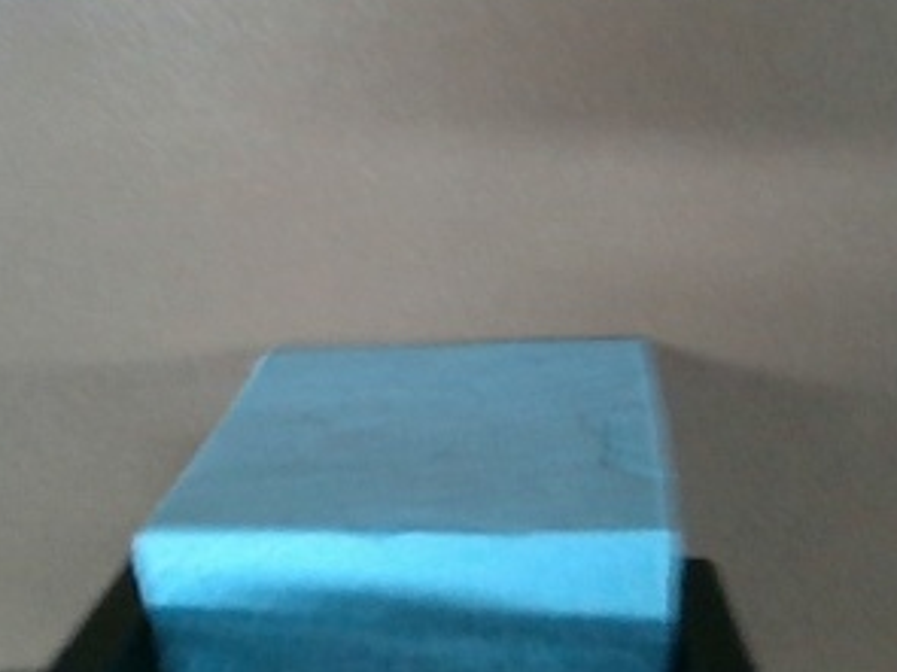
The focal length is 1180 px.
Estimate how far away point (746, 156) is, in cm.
16.9
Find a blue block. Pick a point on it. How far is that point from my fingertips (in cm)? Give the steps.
Where the fingertips would meet: pixel (422, 656), depth ≈ 16.4 cm
Blue block: pixel (408, 564), depth ≈ 12.8 cm
Ahead = object depth − fingertip depth = 12.8 − 16.4 = -3.6 cm
Right of the fingertips ≈ 0.1 cm
Down from the fingertips ≈ -2.4 cm
Straight-line distance = √(ahead² + right² + down²) = √((-3.6)² + 0.1² + (-2.4)²) = 4.3 cm
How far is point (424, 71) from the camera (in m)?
0.169
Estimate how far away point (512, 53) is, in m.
0.168
